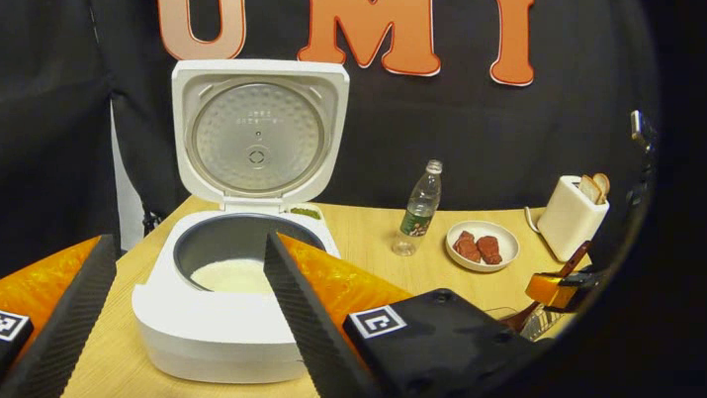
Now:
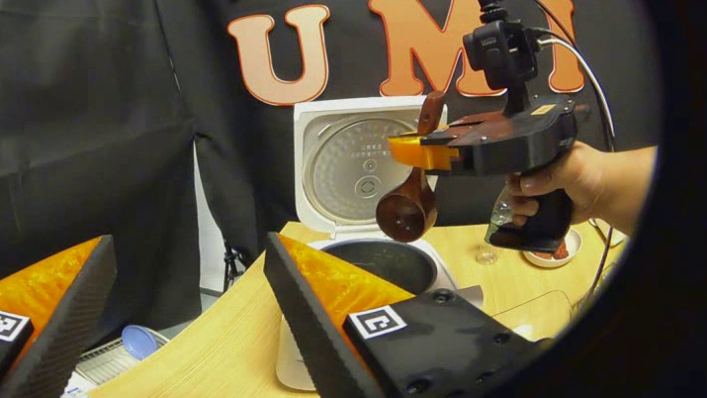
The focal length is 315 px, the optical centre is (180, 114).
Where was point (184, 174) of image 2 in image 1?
[99, 132]
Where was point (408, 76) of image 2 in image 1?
[330, 45]
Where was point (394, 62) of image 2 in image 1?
[315, 30]
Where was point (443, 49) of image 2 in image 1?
[371, 22]
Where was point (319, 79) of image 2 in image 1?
[236, 41]
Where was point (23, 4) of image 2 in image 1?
out of view
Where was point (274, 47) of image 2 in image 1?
[193, 5]
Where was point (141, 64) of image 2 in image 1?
[58, 21]
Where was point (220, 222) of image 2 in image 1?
[136, 183]
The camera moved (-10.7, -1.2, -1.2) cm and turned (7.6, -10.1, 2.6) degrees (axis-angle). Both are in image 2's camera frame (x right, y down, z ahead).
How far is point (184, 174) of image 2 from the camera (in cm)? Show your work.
In image 1: (99, 132)
Lens distortion: too large to triangulate
Depth by eye ≈ 116.5 cm
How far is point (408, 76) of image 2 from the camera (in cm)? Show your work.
In image 1: (330, 45)
Lens distortion: too large to triangulate
Depth by eye ≈ 66.2 cm
